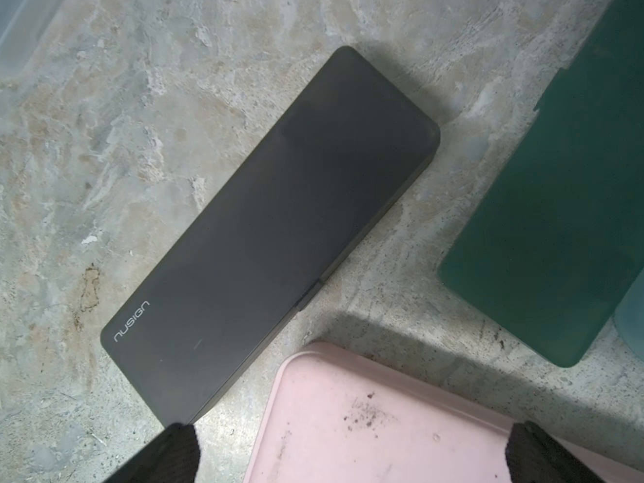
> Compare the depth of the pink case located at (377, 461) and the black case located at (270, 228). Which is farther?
The black case.
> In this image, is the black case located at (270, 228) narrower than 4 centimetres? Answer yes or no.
No.
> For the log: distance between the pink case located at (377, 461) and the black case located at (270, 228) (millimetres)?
113 millimetres.
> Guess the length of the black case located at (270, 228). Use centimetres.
19.5 centimetres.
